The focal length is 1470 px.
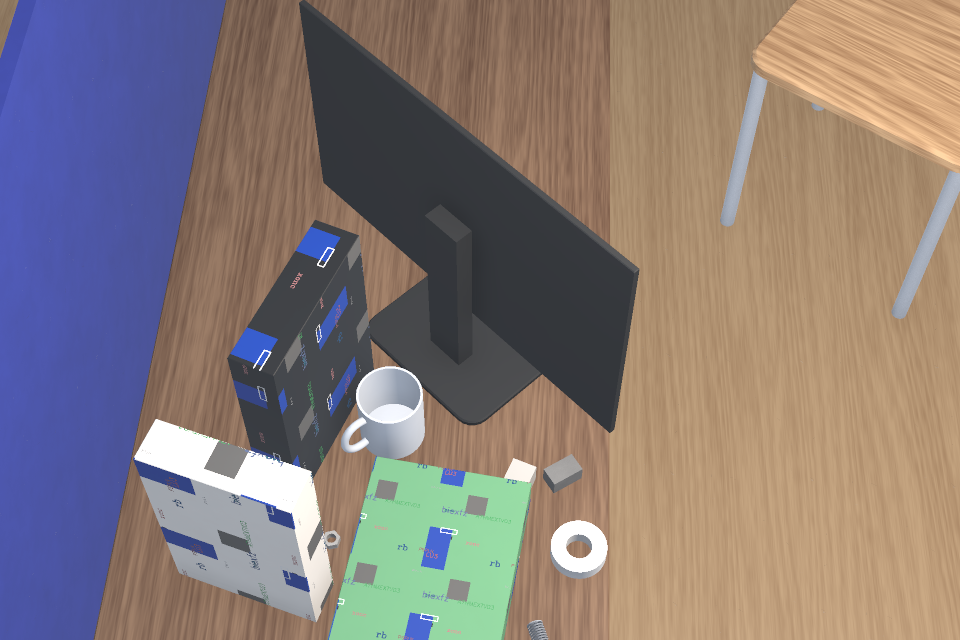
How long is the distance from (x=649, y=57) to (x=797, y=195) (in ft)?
1.55

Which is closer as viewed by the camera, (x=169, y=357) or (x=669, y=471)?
(x=169, y=357)

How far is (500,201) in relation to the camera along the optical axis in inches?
64.14

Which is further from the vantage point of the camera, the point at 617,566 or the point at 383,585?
the point at 617,566

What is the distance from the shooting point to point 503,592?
1.71 meters

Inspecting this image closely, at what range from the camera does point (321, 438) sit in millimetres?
1831

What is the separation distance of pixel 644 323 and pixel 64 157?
1322mm

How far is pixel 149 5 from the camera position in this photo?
2.14 metres

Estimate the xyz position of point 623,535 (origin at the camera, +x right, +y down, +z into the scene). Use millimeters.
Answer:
(249, 375, 2549)

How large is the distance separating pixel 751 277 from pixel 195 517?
1.53 meters

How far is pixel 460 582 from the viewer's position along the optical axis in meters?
1.72

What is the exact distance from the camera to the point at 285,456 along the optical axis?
1750 millimetres

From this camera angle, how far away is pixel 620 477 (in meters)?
2.61

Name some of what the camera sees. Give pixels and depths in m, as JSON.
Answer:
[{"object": "box", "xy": [237, 518], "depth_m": 1.572}]

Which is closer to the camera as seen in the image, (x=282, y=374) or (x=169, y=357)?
(x=282, y=374)

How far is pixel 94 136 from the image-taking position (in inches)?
74.75

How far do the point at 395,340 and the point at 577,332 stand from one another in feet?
1.19

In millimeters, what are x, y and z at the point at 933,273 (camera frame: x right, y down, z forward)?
(886, -91, 2864)
